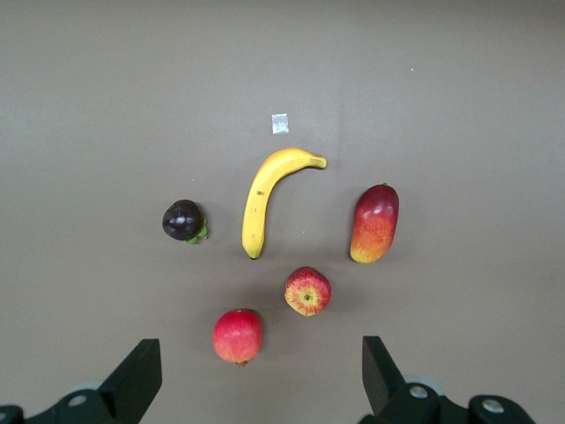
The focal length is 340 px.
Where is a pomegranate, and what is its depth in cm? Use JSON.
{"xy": [238, 330], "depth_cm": 50.7}
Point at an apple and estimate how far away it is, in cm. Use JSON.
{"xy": [309, 289], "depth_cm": 49.3}
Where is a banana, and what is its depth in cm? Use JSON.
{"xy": [287, 161], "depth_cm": 49.9}
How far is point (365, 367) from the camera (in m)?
0.14
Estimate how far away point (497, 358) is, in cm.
55.6
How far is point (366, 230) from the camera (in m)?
0.49
